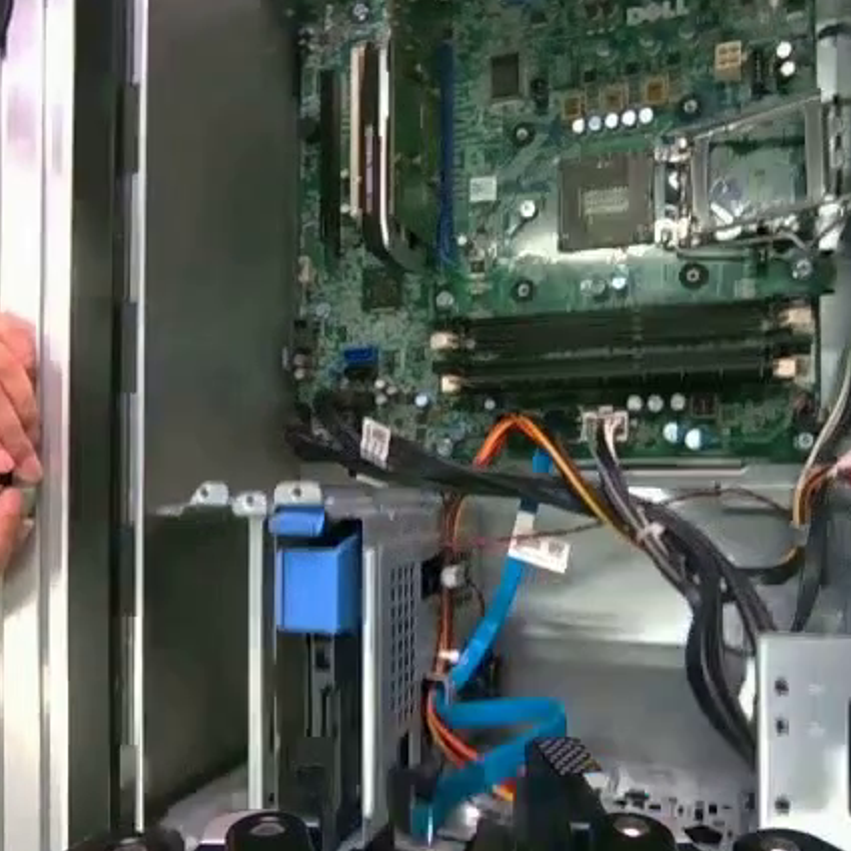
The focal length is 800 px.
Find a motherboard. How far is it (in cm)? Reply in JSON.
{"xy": [573, 205], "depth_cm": 36.7}
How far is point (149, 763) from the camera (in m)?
0.288
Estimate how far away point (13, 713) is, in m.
0.519
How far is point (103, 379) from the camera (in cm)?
27.2
